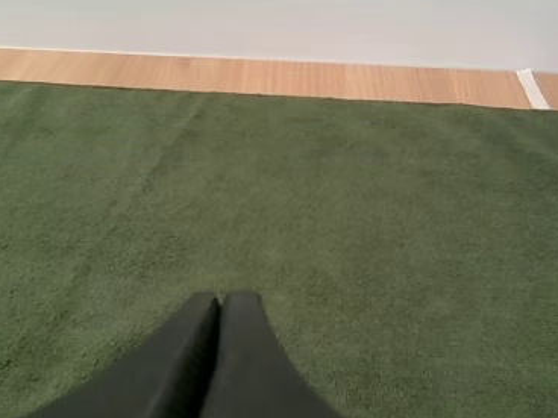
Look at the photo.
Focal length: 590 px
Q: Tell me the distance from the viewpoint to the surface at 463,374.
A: 24.9 centimeters
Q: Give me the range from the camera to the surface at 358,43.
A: 45.6 centimeters
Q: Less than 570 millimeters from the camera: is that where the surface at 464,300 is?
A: yes
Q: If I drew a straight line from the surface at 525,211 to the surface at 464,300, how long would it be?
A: 8.2 centimeters
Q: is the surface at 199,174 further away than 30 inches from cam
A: no
